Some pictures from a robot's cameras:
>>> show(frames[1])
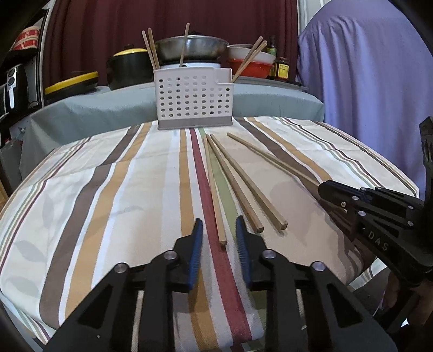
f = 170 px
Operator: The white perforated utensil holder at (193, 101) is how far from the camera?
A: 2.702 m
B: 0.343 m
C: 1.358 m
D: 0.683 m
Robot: B
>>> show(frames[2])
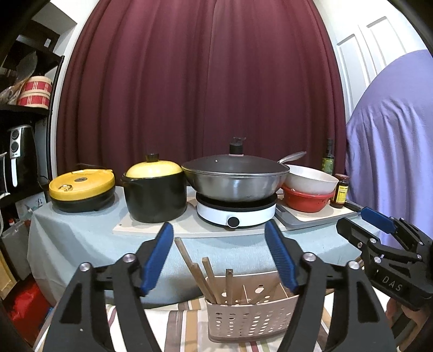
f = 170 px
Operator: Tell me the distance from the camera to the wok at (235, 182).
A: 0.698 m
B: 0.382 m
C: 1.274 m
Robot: B
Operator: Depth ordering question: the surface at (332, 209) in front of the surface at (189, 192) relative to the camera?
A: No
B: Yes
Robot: B
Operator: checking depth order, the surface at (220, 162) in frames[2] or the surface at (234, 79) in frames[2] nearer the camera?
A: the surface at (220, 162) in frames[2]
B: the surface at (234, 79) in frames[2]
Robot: A
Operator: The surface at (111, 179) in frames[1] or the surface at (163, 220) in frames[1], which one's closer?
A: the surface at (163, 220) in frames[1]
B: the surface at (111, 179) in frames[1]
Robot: A
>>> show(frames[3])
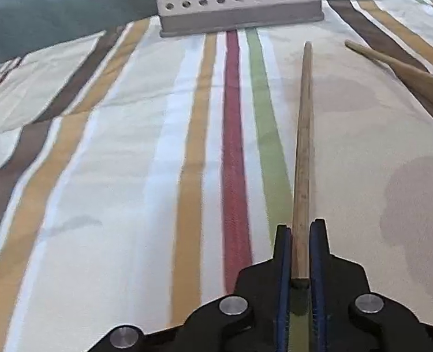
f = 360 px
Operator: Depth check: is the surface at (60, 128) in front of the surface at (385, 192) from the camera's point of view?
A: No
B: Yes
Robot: A
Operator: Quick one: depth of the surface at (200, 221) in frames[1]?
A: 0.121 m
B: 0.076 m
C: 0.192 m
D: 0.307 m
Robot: A
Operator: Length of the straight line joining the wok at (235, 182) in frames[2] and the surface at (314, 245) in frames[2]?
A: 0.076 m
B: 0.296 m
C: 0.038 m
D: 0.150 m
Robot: B
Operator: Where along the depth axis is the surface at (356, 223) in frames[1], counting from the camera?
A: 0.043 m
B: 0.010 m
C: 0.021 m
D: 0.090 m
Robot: D
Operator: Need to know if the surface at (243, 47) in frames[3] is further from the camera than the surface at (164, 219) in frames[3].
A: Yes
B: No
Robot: A
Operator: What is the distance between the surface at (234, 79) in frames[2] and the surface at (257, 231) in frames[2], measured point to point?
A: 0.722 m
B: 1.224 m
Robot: A
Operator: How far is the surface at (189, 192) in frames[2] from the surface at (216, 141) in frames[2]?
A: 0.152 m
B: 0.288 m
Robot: B
